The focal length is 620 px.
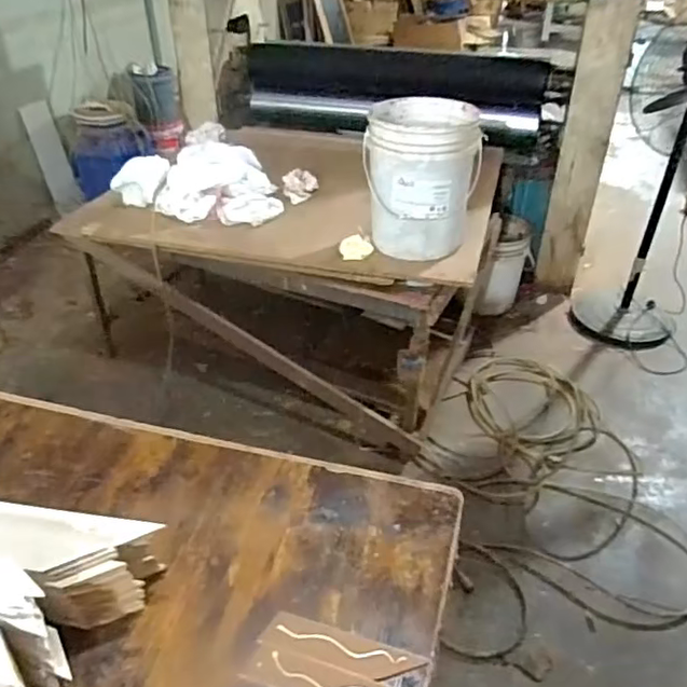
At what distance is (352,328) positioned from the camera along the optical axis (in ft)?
6.01

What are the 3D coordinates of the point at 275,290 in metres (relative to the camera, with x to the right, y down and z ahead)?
(-0.205, -0.159, 1.875)

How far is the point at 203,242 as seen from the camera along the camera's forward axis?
1.94m

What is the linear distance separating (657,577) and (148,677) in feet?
4.82

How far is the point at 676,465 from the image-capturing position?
1.99 m

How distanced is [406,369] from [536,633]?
0.74 m

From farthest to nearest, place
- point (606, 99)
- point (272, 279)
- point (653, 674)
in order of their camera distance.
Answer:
point (606, 99) → point (272, 279) → point (653, 674)

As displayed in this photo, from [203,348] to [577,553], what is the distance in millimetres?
1289

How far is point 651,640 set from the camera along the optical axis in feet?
4.80

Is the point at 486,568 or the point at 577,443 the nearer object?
the point at 486,568

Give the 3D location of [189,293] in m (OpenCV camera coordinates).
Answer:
(-0.489, -0.157, 1.971)

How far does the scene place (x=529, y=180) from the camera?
2562 mm

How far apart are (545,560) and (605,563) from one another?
26.4 centimetres

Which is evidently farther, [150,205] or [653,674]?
[150,205]

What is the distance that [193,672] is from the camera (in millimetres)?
626

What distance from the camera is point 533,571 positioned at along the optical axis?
1.51 m

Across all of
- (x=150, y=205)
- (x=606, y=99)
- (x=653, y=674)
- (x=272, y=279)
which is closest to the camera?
(x=653, y=674)

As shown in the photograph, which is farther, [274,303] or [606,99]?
[606,99]

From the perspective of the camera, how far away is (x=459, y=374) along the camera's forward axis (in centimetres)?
236.1

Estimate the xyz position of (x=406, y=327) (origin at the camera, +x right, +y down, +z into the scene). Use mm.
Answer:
(174, -45, 1723)

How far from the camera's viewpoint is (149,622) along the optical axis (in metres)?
0.67

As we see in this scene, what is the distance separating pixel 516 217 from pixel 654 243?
62.8cm

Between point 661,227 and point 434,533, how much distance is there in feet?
7.58
